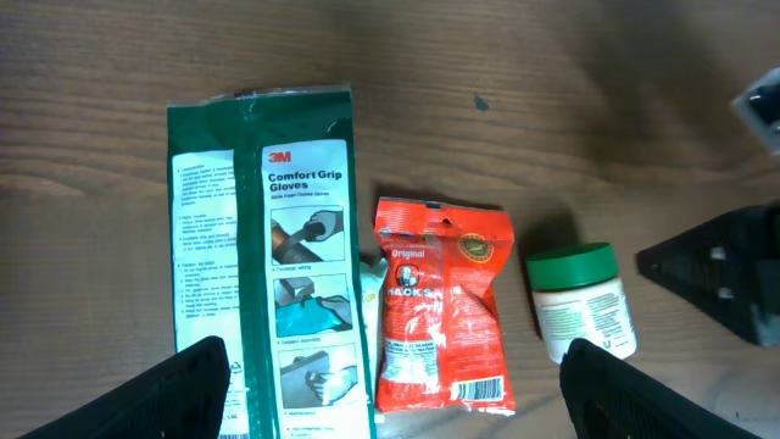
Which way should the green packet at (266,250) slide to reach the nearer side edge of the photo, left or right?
Left.
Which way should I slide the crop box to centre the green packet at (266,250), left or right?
Left.
